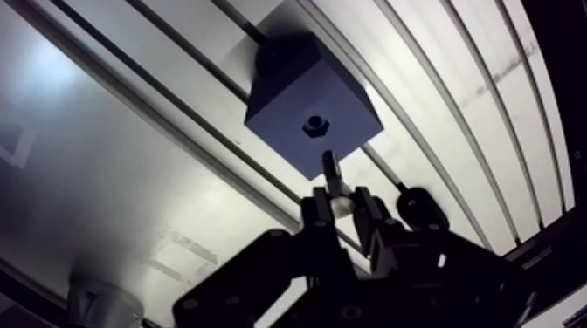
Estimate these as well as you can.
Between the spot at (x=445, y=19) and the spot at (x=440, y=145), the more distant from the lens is the spot at (x=440, y=145).
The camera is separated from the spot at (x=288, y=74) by 237 millimeters.
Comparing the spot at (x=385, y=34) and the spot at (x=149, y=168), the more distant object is the spot at (x=149, y=168).
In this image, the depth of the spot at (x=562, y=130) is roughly 327 millimeters.
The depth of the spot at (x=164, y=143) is 322 millimeters.
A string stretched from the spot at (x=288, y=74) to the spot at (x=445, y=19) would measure 156 millimeters.
